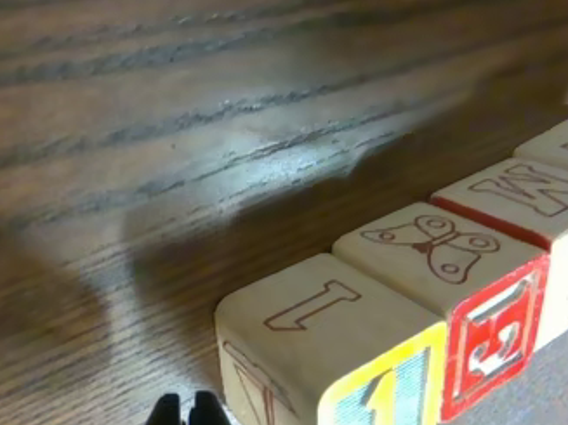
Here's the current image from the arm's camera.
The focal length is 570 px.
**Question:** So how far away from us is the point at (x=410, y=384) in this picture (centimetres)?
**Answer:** Looks like 10.4 centimetres.

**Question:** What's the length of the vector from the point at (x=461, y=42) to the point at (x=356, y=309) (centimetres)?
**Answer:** Approximately 6.5 centimetres.

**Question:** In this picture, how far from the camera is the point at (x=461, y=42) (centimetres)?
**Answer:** The camera is 13.0 centimetres from the point at (x=461, y=42).

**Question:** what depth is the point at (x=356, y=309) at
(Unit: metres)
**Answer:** About 0.106 metres from the camera.

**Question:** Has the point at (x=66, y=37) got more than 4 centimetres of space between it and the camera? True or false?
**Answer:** true

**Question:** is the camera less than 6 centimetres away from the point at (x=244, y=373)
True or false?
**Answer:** false

